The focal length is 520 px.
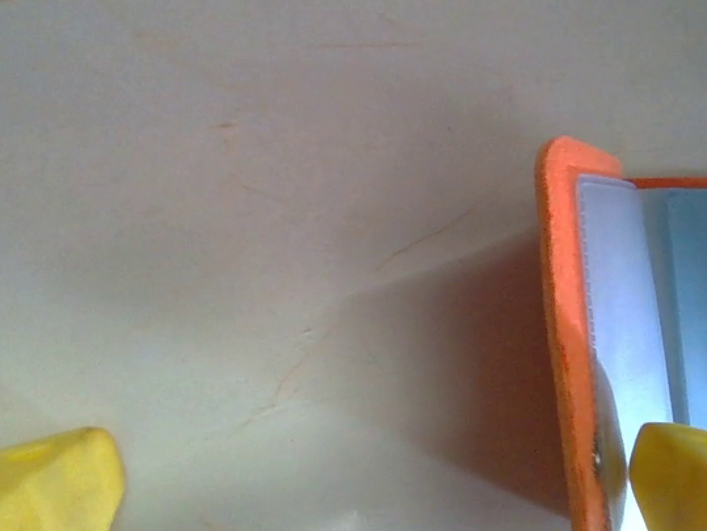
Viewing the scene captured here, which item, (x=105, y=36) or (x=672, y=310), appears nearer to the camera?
(x=105, y=36)

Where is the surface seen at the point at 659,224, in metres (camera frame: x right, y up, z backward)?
(0.081, 0.011, -0.134)

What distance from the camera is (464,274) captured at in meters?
0.12

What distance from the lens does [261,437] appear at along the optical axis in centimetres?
10.5

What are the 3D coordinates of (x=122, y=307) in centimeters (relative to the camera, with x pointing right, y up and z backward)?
(-4.3, -0.8, -9.7)

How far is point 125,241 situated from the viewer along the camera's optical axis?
0.318 feet

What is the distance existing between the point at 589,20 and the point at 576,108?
0.03 m

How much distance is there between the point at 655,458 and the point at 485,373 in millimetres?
44

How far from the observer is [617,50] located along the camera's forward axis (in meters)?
0.14

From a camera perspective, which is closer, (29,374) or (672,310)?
(29,374)

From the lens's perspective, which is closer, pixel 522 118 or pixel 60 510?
pixel 60 510

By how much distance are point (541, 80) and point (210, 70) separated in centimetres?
8.4

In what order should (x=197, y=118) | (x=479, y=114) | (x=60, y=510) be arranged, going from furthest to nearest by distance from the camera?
(x=479, y=114), (x=197, y=118), (x=60, y=510)

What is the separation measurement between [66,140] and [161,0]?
0.03 meters

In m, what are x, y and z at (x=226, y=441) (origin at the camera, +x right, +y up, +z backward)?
(-0.025, -0.035, -0.103)

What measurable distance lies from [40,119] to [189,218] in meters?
0.03

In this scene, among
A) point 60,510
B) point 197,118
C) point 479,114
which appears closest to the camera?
point 60,510

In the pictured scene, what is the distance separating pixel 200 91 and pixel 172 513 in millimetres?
82

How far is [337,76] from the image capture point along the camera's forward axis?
11.3cm

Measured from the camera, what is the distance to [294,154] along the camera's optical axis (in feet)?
0.36

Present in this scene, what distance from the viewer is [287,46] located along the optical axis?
0.357 ft

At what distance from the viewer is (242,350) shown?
104 millimetres

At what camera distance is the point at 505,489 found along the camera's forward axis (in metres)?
0.13
